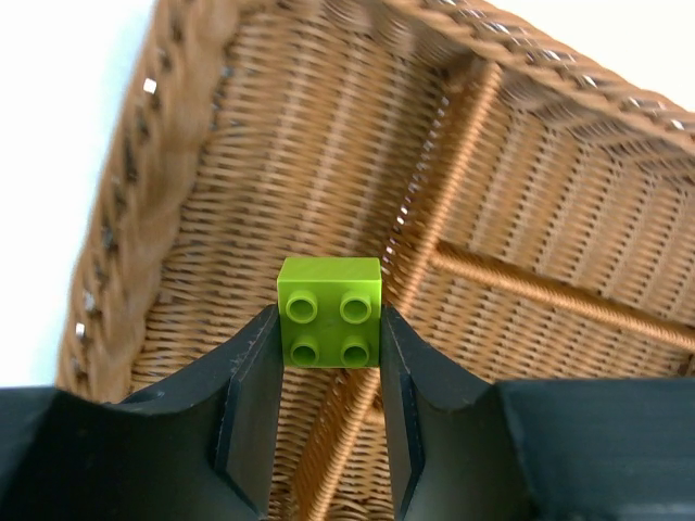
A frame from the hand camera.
1. Is the spot at (569, 63) or is the spot at (381, 76) the farther one from the camera?
I'd go with the spot at (381, 76).
2. How far away does the spot at (205, 136) sit from the point where this was shot?
It's 20.3 cm away.
3. the depth at the spot at (667, 375)?
I'd estimate 31.5 cm.
4. Now find how far the spot at (667, 375) is from the spot at (20, 286).
The distance is about 42.2 cm.
